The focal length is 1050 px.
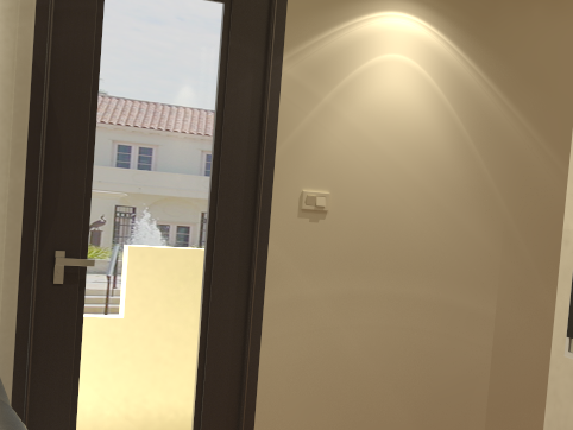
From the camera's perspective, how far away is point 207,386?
451cm

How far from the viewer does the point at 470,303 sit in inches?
195

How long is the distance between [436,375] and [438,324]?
0.25 metres

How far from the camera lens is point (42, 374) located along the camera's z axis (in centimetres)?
425

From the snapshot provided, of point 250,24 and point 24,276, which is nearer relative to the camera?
point 24,276

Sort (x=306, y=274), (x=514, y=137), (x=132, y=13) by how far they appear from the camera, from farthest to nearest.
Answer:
(x=514, y=137), (x=306, y=274), (x=132, y=13)

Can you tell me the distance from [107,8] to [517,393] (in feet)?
8.59

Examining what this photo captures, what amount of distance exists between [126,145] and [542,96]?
2028 millimetres

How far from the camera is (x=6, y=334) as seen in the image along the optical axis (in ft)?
13.6

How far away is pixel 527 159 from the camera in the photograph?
16.6 feet

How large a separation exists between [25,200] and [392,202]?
1.59m

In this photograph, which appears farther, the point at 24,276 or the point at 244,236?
the point at 244,236

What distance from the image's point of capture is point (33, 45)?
4162 millimetres

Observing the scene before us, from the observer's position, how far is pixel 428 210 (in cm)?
485

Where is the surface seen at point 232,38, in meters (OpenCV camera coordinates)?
(-0.22, -0.73, 4.48)

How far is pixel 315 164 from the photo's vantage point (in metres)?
4.63

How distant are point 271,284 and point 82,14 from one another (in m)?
1.33

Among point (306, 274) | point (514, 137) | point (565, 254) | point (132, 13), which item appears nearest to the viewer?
point (565, 254)

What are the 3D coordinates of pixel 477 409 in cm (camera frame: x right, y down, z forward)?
(92, 94, 501)

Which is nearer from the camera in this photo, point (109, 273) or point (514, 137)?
point (109, 273)

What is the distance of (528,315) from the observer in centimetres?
510

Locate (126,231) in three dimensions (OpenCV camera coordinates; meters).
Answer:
(-0.64, 0.07, 4.38)

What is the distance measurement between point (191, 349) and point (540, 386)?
71.1 inches
